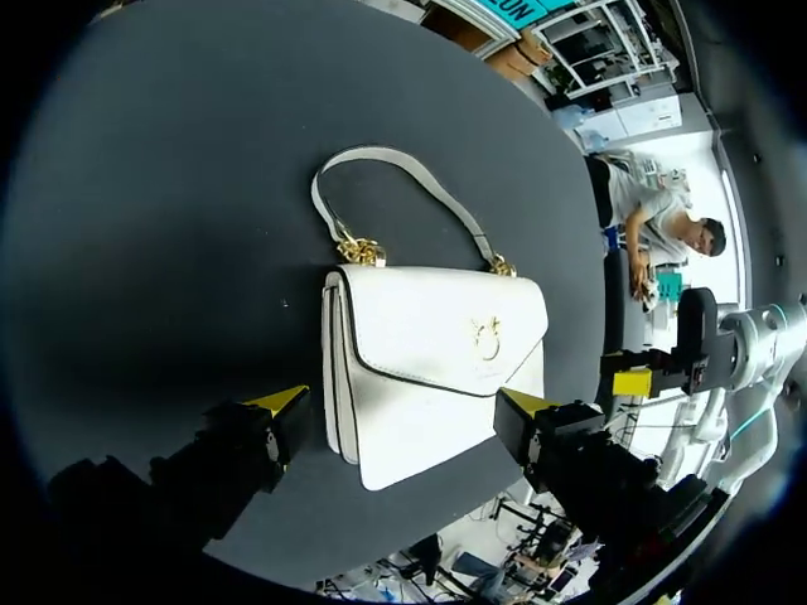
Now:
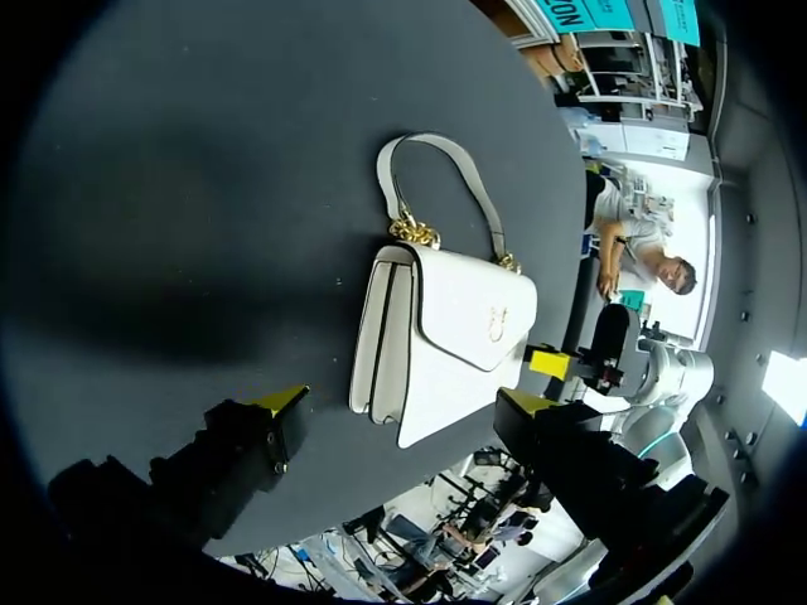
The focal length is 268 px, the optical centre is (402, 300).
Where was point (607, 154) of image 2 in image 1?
[610, 144]
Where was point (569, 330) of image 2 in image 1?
[608, 330]
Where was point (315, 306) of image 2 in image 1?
[268, 343]
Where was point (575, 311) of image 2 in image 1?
[611, 308]
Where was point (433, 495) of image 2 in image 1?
[498, 528]
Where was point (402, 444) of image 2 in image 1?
[372, 486]
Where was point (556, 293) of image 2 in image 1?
[580, 291]
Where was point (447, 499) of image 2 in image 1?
[516, 530]
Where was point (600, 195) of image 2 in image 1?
[610, 184]
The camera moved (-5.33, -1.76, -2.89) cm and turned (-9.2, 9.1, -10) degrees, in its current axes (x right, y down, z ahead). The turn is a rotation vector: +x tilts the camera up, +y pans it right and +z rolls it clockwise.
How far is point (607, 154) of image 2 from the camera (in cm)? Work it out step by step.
Match in image 1: (610, 144)
Lens distortion: too large to triangulate
Depth by eye ≈ 299.3 cm
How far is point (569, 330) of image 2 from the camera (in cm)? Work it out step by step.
Match in image 1: (608, 330)
Lens distortion: too large to triangulate
Depth by eye ≈ 97.2 cm
